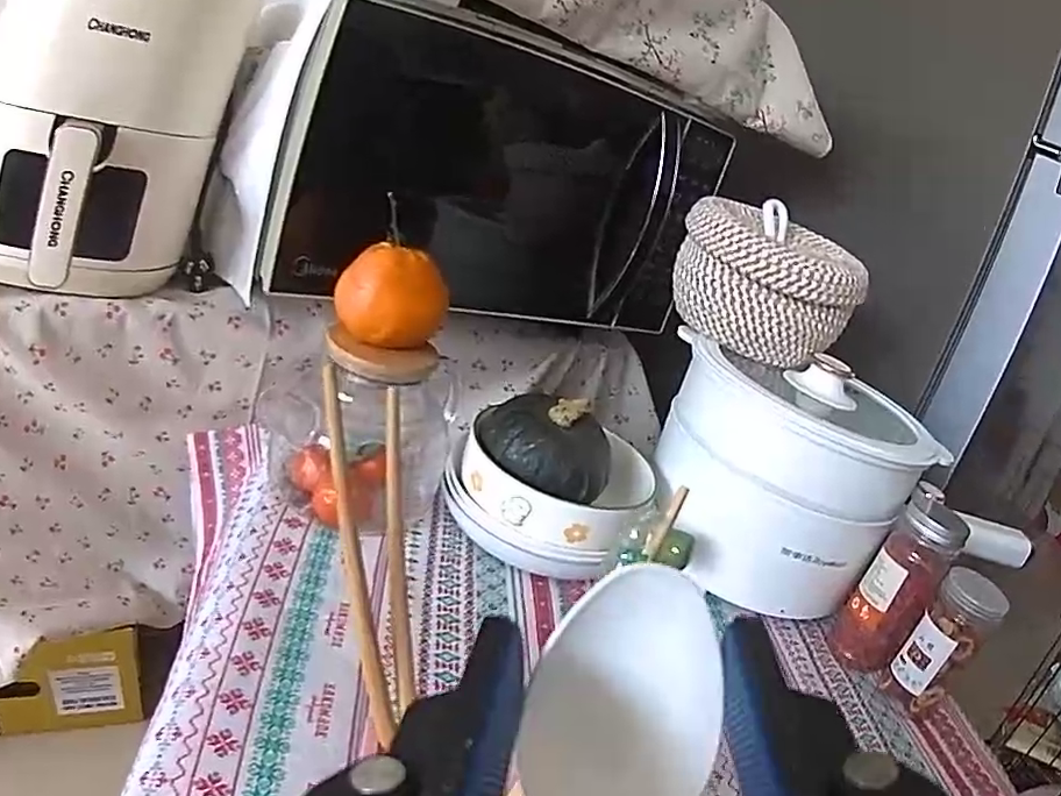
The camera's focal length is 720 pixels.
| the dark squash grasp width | 9.9cm |
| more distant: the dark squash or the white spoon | the dark squash |
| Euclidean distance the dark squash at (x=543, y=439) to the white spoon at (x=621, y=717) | 38.6cm |
